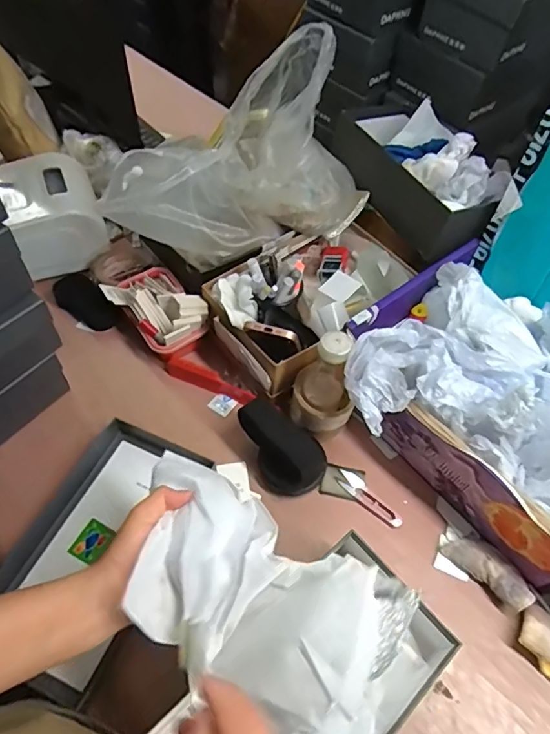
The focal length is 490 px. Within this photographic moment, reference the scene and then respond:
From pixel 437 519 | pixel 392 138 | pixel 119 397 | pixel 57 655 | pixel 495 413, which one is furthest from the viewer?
pixel 392 138

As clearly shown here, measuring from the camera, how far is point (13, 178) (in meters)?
0.84

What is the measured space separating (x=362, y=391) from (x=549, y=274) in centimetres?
33.9

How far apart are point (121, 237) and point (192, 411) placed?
1.353ft

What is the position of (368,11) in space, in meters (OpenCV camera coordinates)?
(0.159, -0.603, 0.833)

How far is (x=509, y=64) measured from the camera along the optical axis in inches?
32.59

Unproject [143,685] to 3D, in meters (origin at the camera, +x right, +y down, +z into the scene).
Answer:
(-0.144, 0.349, 0.536)

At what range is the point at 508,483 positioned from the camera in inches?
21.48

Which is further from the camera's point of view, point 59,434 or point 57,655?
point 59,434

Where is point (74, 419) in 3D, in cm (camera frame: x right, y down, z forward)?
(-30.0, 7.8, 73.2)

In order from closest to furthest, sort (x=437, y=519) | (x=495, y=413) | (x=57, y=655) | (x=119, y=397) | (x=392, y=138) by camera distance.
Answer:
(x=57, y=655)
(x=495, y=413)
(x=437, y=519)
(x=119, y=397)
(x=392, y=138)

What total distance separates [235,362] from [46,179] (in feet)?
1.51

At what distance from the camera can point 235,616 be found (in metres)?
0.39

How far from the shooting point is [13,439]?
0.70 metres

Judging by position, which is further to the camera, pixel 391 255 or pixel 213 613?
pixel 391 255

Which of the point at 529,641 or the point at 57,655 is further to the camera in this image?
the point at 529,641

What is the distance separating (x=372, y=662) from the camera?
35.1 centimetres

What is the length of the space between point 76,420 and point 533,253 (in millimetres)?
709

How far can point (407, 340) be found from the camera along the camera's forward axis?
637 millimetres

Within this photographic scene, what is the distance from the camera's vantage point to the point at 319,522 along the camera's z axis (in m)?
0.67

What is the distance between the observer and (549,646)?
555 millimetres

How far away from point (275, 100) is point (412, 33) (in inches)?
12.88

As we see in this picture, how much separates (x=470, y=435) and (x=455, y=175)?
42.2 centimetres
